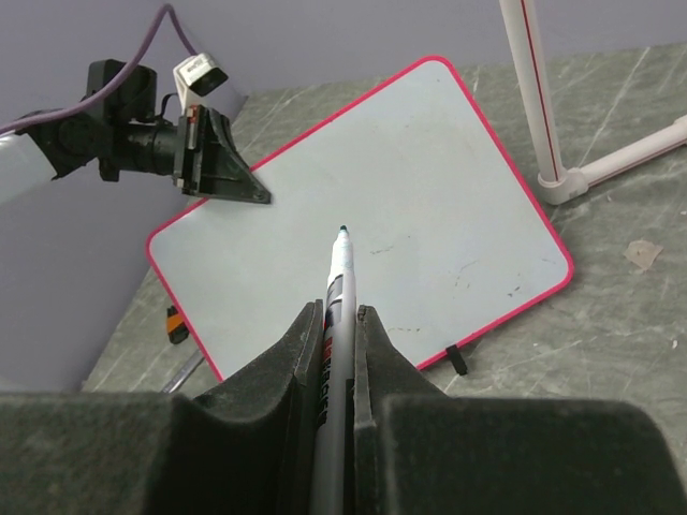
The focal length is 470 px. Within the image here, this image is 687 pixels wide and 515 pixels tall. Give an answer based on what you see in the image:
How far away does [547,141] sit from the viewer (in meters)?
0.476

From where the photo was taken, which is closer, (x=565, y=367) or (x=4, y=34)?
(x=565, y=367)

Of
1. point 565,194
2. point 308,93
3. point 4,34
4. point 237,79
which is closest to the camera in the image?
point 565,194

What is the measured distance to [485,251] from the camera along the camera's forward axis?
509 millimetres

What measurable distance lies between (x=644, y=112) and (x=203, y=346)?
2.046ft

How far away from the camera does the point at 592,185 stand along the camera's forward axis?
21.58 inches

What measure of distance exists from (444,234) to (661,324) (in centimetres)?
23.5

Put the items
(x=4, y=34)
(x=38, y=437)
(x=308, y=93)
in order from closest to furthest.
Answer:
(x=38, y=437) → (x=4, y=34) → (x=308, y=93)

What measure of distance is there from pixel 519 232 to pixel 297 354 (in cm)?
45.0

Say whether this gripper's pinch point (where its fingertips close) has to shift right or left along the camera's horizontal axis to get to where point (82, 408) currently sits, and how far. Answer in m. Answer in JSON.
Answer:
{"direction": "left", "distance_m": 0.019}

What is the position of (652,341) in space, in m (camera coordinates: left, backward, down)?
(-0.307, -0.449, 0.084)

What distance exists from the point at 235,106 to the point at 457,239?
2.472 ft

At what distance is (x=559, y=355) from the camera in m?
0.484

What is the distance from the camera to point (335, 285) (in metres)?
0.151

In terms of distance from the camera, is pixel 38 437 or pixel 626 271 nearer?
pixel 38 437

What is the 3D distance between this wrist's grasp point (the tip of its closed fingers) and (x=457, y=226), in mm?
390

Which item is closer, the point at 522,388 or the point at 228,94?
the point at 522,388

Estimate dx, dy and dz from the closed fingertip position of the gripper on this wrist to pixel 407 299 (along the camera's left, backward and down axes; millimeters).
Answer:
(-73, -377, 30)

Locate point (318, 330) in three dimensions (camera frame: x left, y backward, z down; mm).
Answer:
(6, -120, 19)

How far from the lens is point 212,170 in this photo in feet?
1.749

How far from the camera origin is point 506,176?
50.4 cm

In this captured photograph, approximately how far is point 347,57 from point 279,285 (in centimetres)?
51.7

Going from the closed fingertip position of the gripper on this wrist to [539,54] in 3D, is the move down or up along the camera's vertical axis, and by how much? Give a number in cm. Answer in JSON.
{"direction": "up", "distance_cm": 19.4}

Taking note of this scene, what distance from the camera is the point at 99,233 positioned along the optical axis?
0.857 metres

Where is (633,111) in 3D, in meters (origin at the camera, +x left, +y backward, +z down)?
(-0.376, -0.583, -0.190)

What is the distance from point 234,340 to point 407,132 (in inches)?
12.33

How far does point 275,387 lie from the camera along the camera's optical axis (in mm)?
82
